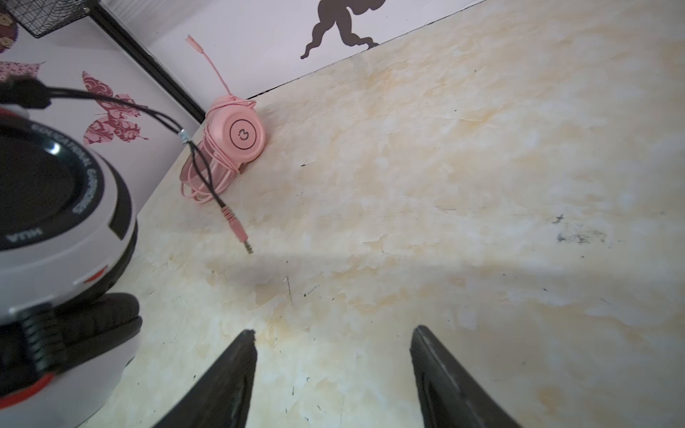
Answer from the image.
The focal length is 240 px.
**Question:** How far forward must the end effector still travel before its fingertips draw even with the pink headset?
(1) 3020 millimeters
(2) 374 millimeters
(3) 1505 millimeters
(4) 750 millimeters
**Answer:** (2)

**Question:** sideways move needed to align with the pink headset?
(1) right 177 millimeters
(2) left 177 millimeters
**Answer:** (2)

